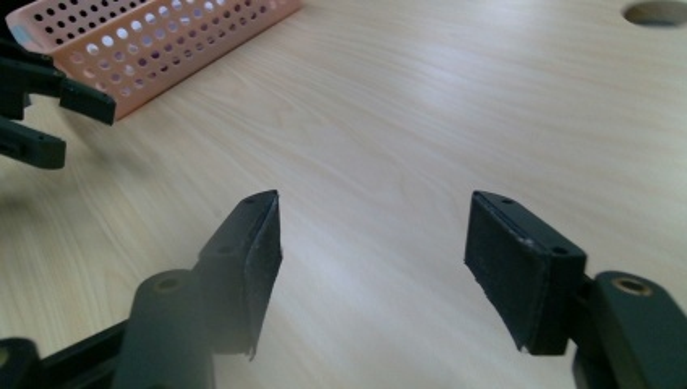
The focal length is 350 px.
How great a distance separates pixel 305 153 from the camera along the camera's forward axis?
0.890ft

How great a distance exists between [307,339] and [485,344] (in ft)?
0.28

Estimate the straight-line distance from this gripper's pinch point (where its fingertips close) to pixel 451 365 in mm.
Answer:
93

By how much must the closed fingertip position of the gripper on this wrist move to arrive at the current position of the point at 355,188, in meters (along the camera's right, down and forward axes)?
(0.000, -0.013, 0.125)

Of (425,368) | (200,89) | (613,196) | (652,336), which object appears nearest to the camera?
(652,336)

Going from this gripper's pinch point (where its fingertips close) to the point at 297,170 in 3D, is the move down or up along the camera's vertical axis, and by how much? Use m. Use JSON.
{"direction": "up", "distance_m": 0.026}

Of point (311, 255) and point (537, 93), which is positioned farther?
point (537, 93)

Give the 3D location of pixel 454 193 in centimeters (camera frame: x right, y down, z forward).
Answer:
(7.0, -0.1, 21.8)

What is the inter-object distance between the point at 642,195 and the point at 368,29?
0.946 feet

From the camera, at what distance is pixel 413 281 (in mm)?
188

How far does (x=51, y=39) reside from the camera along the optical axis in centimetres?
44.9

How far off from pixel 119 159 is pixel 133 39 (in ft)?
0.40

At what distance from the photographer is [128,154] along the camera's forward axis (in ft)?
1.06

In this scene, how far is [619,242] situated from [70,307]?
324 millimetres

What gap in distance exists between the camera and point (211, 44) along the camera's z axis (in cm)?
39.1

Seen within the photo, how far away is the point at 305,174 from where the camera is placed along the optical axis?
25.7cm

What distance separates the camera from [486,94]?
0.883 feet

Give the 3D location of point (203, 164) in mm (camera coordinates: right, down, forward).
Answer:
(-115, -25, 290)

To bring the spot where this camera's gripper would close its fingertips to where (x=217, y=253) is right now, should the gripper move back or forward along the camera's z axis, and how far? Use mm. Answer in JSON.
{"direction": "back", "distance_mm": 42}

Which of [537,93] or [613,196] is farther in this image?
[537,93]

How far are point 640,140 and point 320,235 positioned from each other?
0.676ft

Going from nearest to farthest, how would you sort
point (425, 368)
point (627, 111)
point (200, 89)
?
point (425, 368) < point (627, 111) < point (200, 89)

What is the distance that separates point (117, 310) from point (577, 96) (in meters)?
0.34

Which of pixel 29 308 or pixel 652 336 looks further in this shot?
pixel 29 308

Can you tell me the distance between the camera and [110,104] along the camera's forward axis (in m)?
0.28

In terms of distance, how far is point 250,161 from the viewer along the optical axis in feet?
0.92

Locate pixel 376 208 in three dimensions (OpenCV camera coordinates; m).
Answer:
(0.022, 0.008, 0.224)
